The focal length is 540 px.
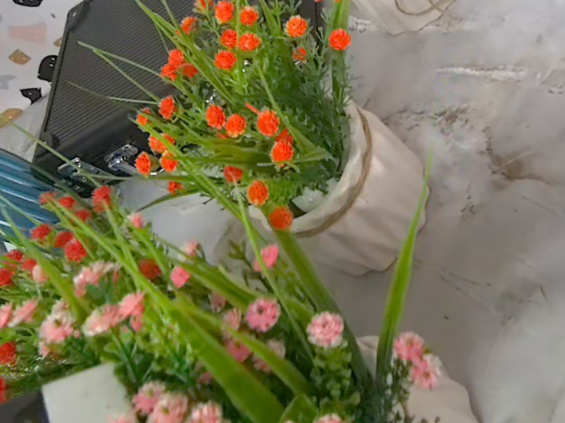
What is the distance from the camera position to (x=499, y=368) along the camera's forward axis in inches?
10.85

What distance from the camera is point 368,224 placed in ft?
1.002

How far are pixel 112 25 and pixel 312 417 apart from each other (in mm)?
498

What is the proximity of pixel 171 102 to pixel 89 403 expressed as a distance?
130 millimetres

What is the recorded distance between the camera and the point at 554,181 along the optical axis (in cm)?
28.4

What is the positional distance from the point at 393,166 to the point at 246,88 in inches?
4.04

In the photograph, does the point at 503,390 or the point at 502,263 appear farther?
the point at 502,263

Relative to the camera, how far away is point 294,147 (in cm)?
23.3

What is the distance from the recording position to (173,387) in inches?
6.77

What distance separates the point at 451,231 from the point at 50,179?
39.3 cm

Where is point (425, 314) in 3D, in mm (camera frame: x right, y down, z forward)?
(86, 57, 315)

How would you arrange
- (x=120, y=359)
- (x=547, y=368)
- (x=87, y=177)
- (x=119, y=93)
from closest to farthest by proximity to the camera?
(x=120, y=359), (x=547, y=368), (x=119, y=93), (x=87, y=177)

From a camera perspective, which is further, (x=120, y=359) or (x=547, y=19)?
(x=547, y=19)

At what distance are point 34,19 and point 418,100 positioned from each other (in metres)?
0.537

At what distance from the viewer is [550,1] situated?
322mm

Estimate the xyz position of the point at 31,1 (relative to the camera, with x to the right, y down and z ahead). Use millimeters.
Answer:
(-281, -233, 697)

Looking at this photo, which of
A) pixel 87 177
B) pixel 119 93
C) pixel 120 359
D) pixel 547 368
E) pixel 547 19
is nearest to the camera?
pixel 120 359

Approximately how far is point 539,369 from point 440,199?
0.114 metres

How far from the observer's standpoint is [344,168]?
291 millimetres

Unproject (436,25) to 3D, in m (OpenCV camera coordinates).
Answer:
(0.116, -0.130, 0.380)

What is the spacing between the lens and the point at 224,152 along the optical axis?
250 millimetres

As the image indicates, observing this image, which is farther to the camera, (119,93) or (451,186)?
(119,93)

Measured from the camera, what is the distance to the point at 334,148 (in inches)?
11.03
